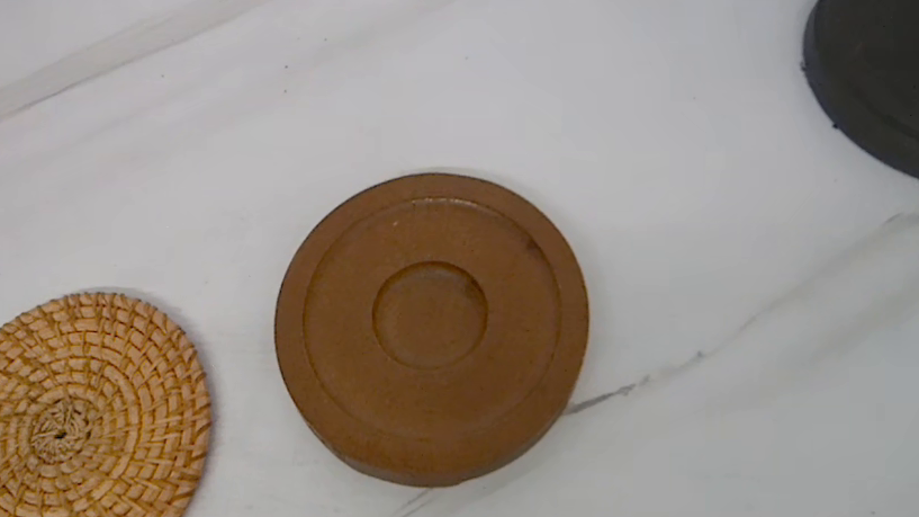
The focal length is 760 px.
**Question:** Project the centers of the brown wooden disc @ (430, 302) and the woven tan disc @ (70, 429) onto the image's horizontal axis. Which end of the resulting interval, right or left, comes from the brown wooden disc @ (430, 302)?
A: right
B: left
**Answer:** A: right

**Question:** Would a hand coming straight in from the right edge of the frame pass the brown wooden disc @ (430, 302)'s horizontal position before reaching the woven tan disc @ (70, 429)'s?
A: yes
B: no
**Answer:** A: yes

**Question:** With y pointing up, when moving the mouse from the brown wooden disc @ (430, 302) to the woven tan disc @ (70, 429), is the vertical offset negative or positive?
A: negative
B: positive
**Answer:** A: negative

